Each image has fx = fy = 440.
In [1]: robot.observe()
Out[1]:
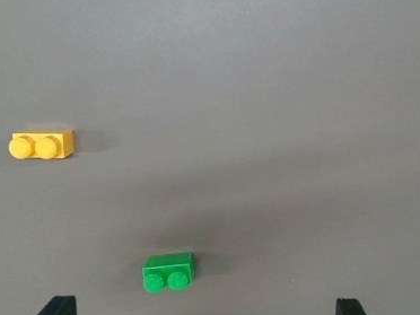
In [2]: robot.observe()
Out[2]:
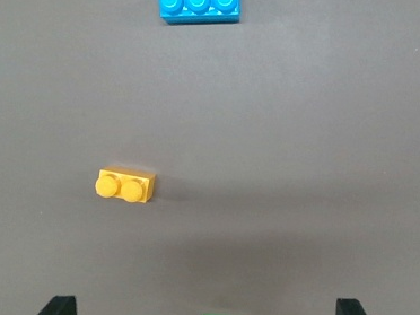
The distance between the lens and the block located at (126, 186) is 53 cm.
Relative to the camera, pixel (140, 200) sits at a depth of 55 cm.
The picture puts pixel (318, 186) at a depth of 57 cm.
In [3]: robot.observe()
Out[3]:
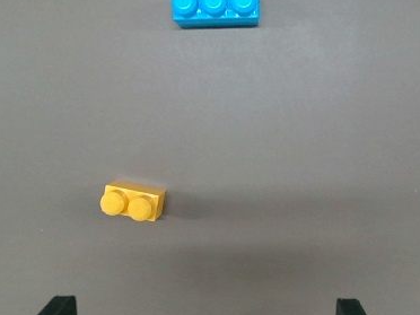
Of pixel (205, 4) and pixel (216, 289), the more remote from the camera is pixel (216, 289).
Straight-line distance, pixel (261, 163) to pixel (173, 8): 20 cm.
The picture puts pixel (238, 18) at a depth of 48 cm.
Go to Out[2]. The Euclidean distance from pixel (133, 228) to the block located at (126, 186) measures 8 cm.
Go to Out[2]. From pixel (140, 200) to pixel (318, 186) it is 23 cm.
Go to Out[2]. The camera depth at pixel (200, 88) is 56 cm.
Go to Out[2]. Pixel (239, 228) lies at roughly 58 cm from the camera.
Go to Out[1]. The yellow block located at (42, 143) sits 54 cm from the camera.
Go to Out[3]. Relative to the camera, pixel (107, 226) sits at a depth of 55 cm.
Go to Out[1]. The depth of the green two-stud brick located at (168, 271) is 58 cm.
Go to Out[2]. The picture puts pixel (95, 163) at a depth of 58 cm.
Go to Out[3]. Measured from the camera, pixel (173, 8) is 47 cm away.
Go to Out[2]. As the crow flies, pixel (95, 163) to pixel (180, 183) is 11 cm.
